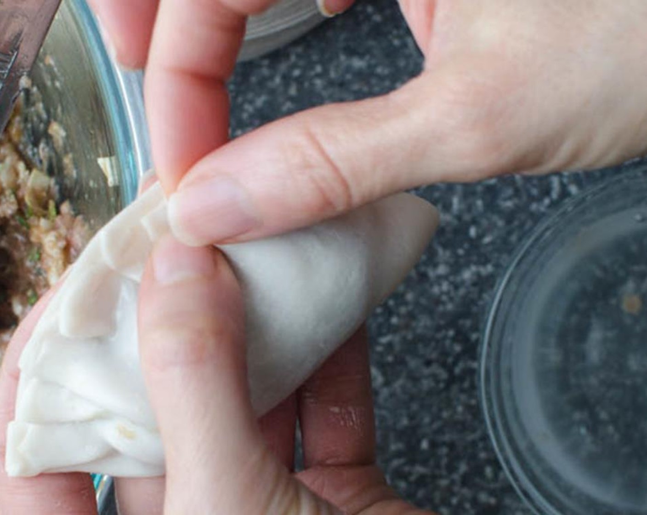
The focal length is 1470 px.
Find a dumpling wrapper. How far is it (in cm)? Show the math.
Pixel: (280, 328)
Endpoints: (8, 429), (435, 218)
Span in pixels = sqrt((435 - 8)^2 + (429 - 218)^2) = 476 px
Actual span: about 8.6 cm
Depth = focal length * actual span / span in pixels = 1470 * 8.6 / 476 = 26.6 cm
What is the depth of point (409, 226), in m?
0.281
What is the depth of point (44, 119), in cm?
34.0
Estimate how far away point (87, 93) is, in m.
0.316
